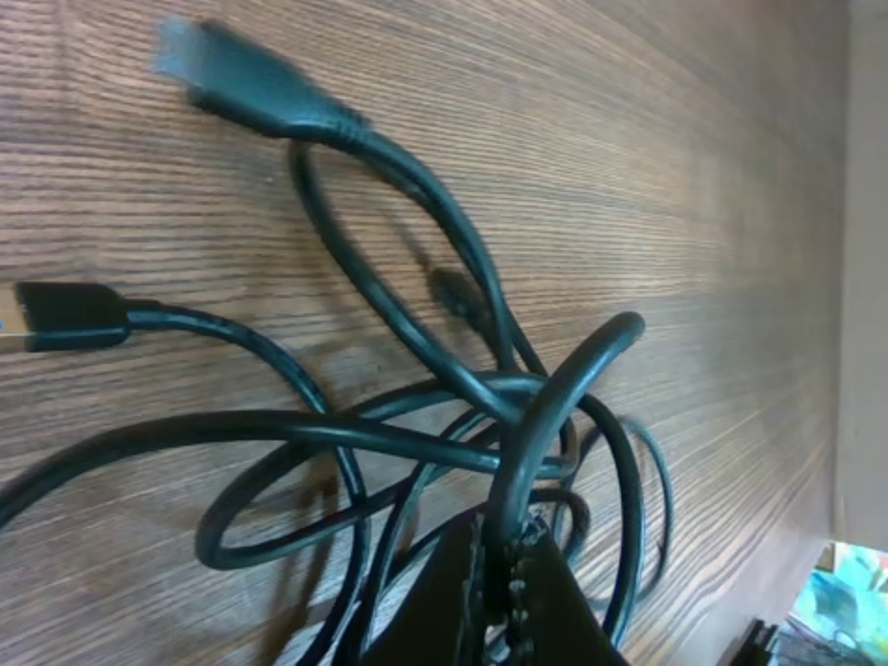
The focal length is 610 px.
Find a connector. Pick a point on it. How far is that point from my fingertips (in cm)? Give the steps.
Where the fingertips would meet: at (495, 546), depth ≈ 9.5 cm
Connector: at (38, 314), depth ≈ 12.9 cm
Ahead = object depth - fingertip depth = 12.9 - 9.5 = 3.4 cm
Right of the fingertips ≈ -9.9 cm
Down from the fingertips ≈ -3.7 cm
Distance = sqrt(ahead^2 + right^2 + down^2) = sqrt(3.4^2 + (-9.9)^2 + (-3.7)^2) = 11.1 cm
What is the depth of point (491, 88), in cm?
25.0
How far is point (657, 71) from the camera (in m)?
0.370
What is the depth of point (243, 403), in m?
0.173
